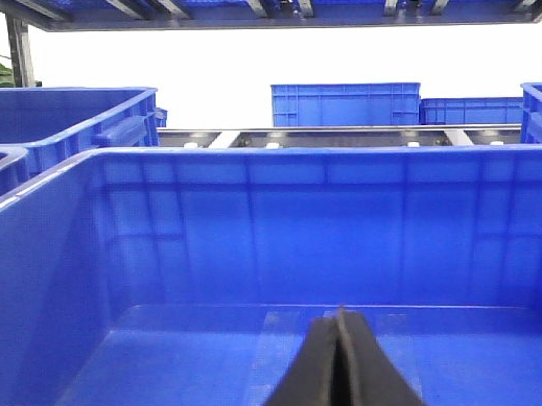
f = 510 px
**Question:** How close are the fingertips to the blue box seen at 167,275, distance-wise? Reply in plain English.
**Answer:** From the end effector fingertips to the blue box seen at 167,275 it is 16.4 inches.

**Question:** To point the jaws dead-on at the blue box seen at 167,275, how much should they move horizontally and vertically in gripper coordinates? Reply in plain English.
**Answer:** The in-plane displacement from the gripper axis to the blue box seen at 167,275 amounts to 6.3 inches left and 6.3 inches down.

